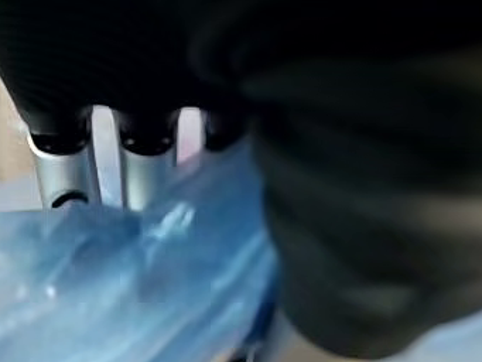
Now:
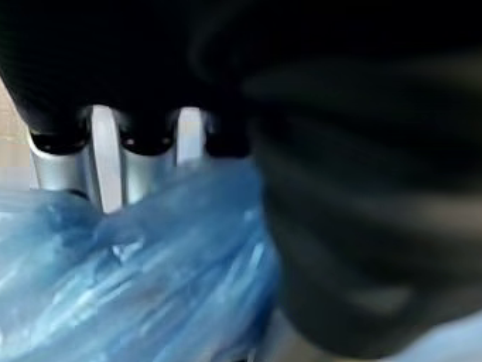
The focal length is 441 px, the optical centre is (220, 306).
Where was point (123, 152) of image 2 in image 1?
on the gripper
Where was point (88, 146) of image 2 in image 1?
on the gripper
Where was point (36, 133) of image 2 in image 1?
on the gripper
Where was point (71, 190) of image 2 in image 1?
on the gripper
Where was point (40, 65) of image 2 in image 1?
on the gripper
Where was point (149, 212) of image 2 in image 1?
moved
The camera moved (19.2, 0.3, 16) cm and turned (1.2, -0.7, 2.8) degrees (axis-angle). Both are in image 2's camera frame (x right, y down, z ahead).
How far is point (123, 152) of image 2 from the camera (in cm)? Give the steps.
Match in image 1: it moves with the camera, so can't triangulate
Depth ~ 11.5 cm
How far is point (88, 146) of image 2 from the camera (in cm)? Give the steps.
Match in image 1: it moves with the camera, so can't triangulate
Depth ~ 12.2 cm
